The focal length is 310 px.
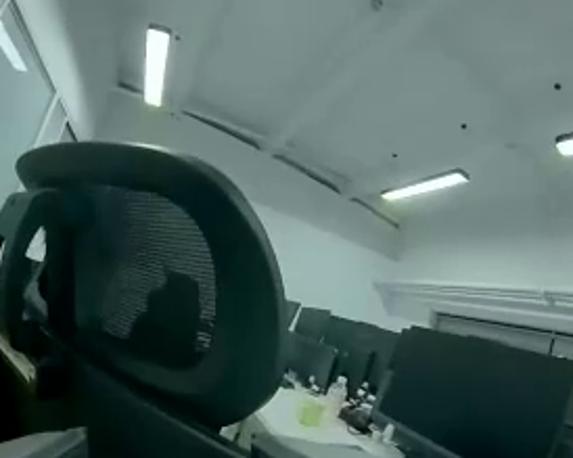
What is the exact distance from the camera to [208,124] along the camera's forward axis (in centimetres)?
393.1

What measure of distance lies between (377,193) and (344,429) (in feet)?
11.964

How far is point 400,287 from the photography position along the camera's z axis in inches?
164.64

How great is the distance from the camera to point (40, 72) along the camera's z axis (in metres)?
1.703

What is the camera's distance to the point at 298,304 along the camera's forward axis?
181.8 centimetres

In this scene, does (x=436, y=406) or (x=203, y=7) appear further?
(x=203, y=7)

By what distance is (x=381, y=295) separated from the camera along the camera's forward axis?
15.249 feet

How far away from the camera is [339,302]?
430.0 cm

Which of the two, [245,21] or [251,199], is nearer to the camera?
[245,21]

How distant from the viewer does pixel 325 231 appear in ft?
14.432

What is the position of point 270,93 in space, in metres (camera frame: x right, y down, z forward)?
(-0.109, -1.433, 3.374)

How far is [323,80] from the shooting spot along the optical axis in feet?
10.037

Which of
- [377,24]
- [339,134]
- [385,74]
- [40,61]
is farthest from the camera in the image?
[339,134]

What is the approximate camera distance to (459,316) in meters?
3.658

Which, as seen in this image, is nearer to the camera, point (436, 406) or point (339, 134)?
point (436, 406)

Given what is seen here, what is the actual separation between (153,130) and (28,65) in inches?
81.63

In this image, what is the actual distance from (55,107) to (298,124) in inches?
96.57

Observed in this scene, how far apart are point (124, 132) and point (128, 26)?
4.097 feet

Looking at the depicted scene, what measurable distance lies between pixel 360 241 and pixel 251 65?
2.703 metres

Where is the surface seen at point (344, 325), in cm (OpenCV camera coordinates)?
(35.0, 54.3, 185.7)

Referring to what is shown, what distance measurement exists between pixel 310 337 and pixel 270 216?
7.540ft

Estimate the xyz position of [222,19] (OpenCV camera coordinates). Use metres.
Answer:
(-0.422, -1.806, 2.530)

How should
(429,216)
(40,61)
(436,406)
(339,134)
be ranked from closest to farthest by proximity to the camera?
(436,406)
(40,61)
(339,134)
(429,216)
